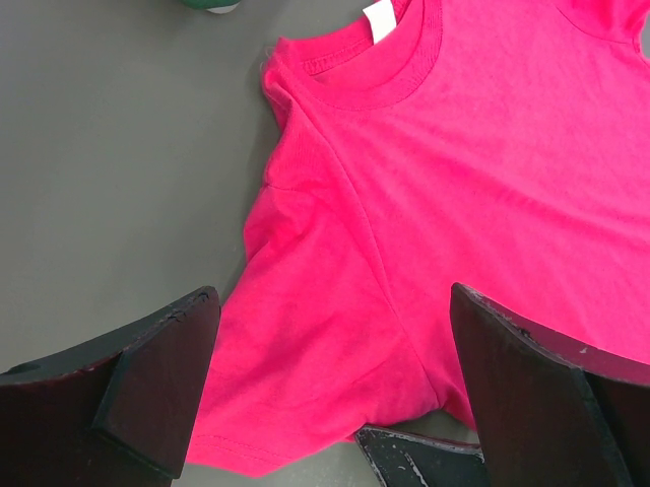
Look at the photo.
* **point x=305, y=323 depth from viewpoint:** 0.265 metres
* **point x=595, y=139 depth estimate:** 0.374 metres
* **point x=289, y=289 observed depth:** 0.264 metres
